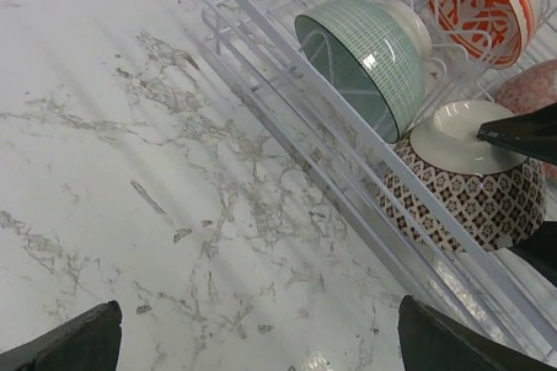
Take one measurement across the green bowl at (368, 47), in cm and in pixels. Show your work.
Actual size ≈ 8.8 cm
Edge pixels: (328, 2), (422, 101)
Size in pixels = √((422 − 328)² + (101 − 2)²) = 137 px
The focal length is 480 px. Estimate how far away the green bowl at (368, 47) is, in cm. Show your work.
Distance = focal length × actual size ÷ size in pixels = 480 × 8.8 ÷ 137 = 30.8 cm
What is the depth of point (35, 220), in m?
0.34
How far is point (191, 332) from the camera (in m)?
0.33
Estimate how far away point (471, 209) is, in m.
0.30
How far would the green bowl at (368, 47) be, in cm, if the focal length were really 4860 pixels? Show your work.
Distance = focal length × actual size ÷ size in pixels = 4860 × 8.8 ÷ 137 = 312.2 cm
